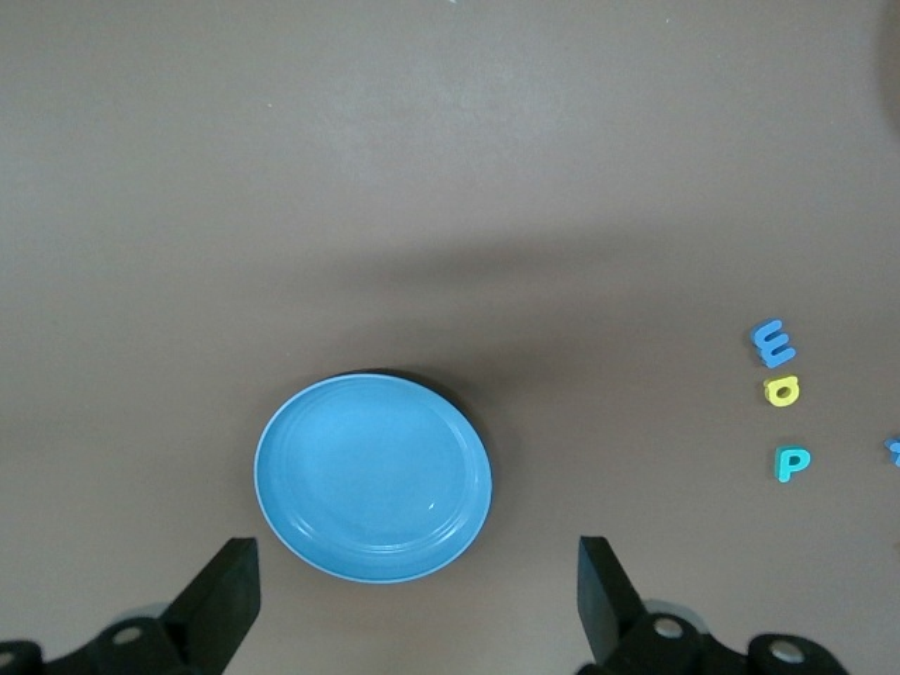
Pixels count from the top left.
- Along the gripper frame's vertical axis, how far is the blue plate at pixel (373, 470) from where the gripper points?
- Go 0.074 m down.
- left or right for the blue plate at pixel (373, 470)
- I'm going with left.
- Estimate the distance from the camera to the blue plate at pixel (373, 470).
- That's 0.470 m.
